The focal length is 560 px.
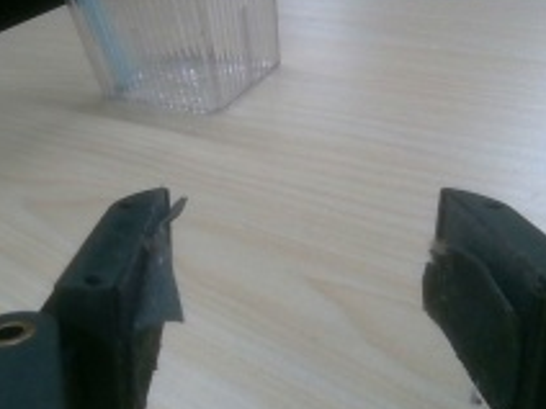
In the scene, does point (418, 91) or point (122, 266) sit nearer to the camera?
point (122, 266)

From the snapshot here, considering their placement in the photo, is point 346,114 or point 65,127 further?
point 65,127

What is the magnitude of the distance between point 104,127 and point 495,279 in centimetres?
29.8

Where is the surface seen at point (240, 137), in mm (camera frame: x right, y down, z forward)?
(-18, -37, 307)

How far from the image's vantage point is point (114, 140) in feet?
1.061

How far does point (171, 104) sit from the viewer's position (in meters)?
0.345

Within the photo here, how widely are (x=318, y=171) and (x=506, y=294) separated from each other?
0.644 ft

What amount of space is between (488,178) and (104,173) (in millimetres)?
190

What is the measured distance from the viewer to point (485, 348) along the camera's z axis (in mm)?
83

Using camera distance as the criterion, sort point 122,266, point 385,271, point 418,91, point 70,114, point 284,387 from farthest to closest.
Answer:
point 70,114, point 418,91, point 385,271, point 284,387, point 122,266

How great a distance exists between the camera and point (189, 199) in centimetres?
26.6

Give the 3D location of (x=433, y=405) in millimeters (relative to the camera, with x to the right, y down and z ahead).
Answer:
(47, 59, 167)

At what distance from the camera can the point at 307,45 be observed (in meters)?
0.402

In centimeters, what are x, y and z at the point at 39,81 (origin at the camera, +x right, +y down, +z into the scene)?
(-17.7, -9.4, 41.6)

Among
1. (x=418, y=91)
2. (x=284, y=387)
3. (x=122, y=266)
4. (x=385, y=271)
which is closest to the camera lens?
(x=122, y=266)

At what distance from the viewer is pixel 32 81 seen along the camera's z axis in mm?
418

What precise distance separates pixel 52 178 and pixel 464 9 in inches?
12.56

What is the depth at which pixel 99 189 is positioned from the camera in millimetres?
283

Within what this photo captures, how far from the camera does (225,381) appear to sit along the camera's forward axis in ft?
0.598

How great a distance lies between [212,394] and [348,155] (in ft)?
0.471

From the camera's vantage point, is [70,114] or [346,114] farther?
[70,114]

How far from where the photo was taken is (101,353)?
72 mm

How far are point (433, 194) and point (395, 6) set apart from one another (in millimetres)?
250
